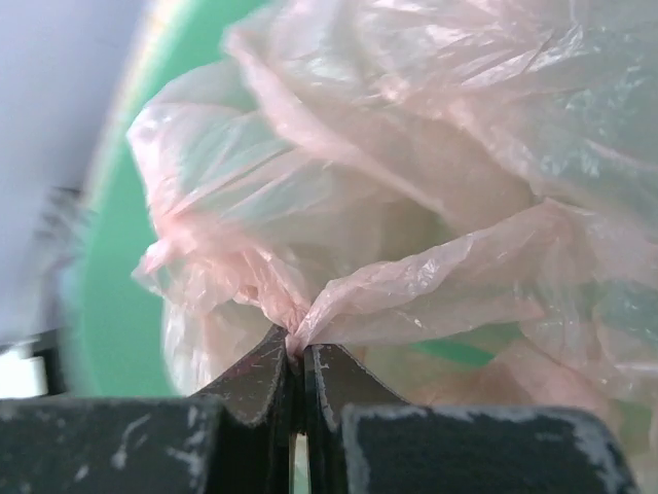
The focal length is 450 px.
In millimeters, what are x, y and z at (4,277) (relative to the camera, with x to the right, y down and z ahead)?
(-470, 44, 621)

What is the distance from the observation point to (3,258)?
1.988ft

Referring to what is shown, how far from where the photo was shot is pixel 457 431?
3.2cm

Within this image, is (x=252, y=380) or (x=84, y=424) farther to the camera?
(x=252, y=380)

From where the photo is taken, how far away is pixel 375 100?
0.479 feet

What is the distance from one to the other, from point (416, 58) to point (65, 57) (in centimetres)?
55.7

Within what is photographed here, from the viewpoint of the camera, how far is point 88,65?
1.851 feet

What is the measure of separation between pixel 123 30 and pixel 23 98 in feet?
0.509

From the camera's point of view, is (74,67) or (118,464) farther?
(74,67)

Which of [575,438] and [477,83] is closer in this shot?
[575,438]

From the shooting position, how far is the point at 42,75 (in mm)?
529

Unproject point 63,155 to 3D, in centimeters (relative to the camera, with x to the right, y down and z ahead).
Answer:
(-36.8, -12.6, 59.9)

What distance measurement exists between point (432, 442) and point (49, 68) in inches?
25.73

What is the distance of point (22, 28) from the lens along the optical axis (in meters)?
0.489

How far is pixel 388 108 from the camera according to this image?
0.145 metres

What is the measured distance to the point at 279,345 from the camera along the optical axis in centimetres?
10.3
